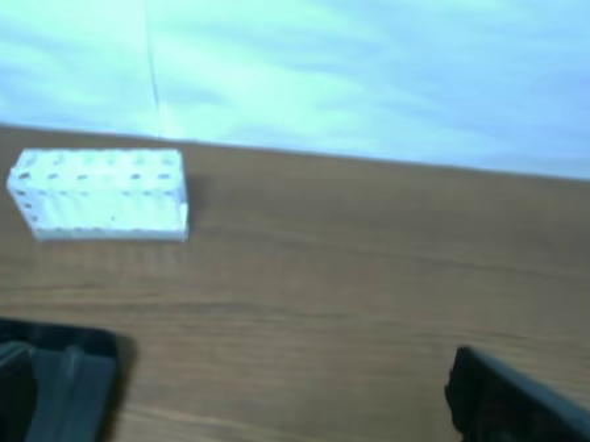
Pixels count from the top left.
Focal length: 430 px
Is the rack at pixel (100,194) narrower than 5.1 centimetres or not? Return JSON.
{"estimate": false}
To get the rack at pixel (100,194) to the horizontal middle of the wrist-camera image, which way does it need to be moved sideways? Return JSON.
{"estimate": "right"}
